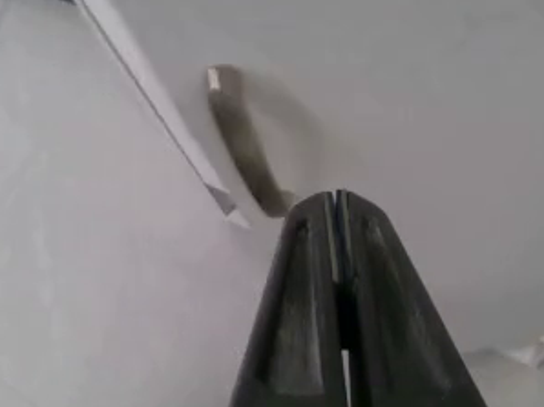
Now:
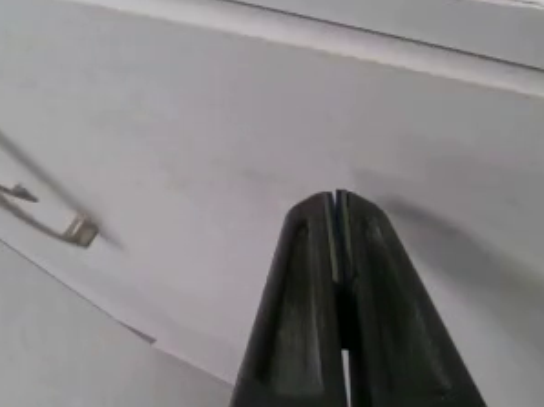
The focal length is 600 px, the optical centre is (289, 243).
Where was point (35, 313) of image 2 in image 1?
[117, 187]
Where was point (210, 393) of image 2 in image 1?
hidden
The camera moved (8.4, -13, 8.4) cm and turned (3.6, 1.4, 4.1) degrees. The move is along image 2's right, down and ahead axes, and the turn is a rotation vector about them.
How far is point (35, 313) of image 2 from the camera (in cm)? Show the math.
In image 1: (117, 187)
Lens distortion: small
Without the rotation = (117, 187) rotated by (-3.6, -1.4, -4.1) degrees = (99, 238)
Parallax in y = 238 - 313 = -75 px
Pixels from centre = 238 - 243 = -5 px
Depth = (focal length * move down - pixels from centre * move ahead) / parallax = (600 * (-13) - (-5) * 8.4) / (-75) = (-7800 - (-42)) / (-75) = -7758 / (-75) = 103.4 cm
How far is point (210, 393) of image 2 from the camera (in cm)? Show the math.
In image 1: hidden, so can't triangulate
Estimated depth ≈ 91.1 cm
